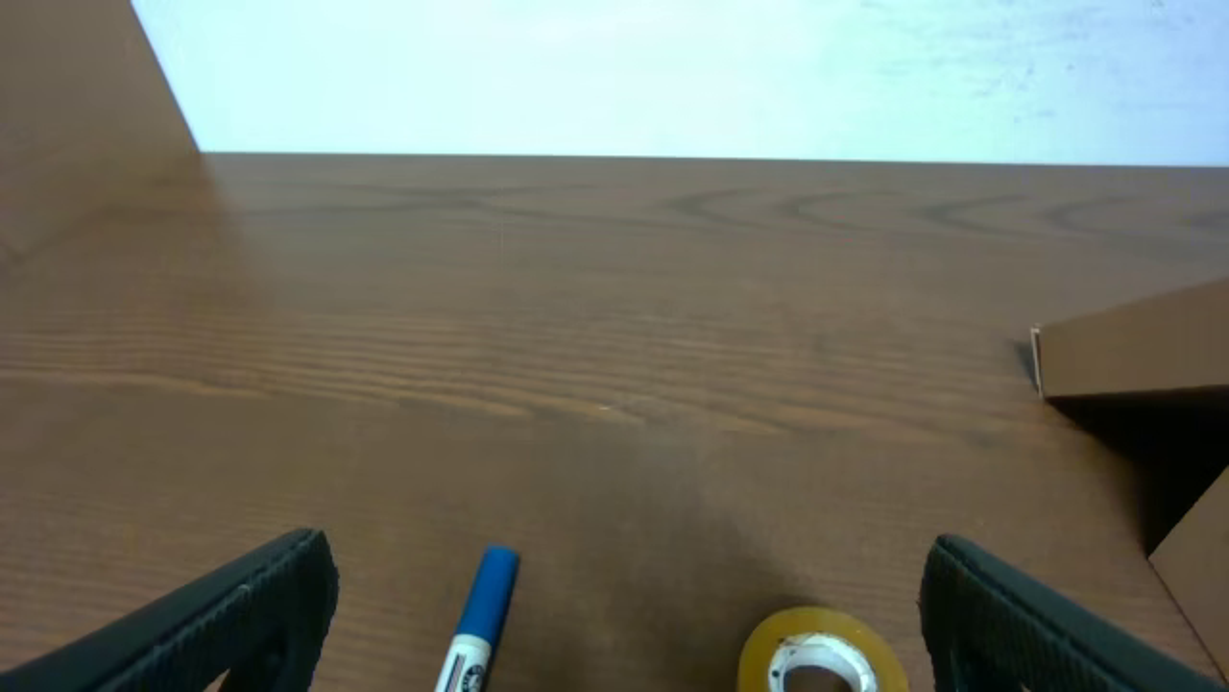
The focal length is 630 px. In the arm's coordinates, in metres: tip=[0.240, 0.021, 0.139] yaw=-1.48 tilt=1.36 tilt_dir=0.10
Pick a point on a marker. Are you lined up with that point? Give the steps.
Marker: at (475, 641)
Spot straight below the gripper: below the image
Error right in the image ≈ -0.056 m
Error up in the image ≈ 0.056 m
Image right, in the arm's axes = (cos(yaw), sin(yaw)) = (cos(-1.48), sin(-1.48)) = (0.091, -0.996)
Image up, in the arm's axes = (-sin(yaw), cos(yaw)) = (0.996, 0.091)
Move = error right × image right + error up × image up = -0.056 × (0.091, -0.996) + 0.056 × (0.996, 0.091) = (0.051, 0.061) m
New position = tip + move = (0.240, 0.021) + (0.051, 0.061) = (0.291, 0.082) m
Distance to move = √(0.051² + 0.061²) = 0.080 m
Lined up (within 0.02 m)? 0.080 ≥ 0.02, so no
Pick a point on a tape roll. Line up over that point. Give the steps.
Tape roll: at (809, 635)
Spot straight below the gripper: below the image
Error right in the image ≈ 0.063 m
Error up in the image ≈ 0.054 m
Image right, in the arm's axes = (cos(yaw), sin(yaw)) = (cos(-1.48), sin(-1.48)) = (0.091, -0.996)
Image up, in the arm's axes = (-sin(yaw), cos(yaw)) = (0.996, 0.091)
Move = error right × image right + error up × image up = 0.063 × (0.091, -0.996) + 0.054 × (0.996, 0.091) = (0.060, -0.058) m
New position = tip + move = (0.240, 0.021) + (0.060, -0.058) = (0.300, -0.037) m
Distance to move = √(0.060² + (-0.058)²) = 0.083 m
Lined up already (within 0.02 m)? 0.083 ≥ 0.02, so no
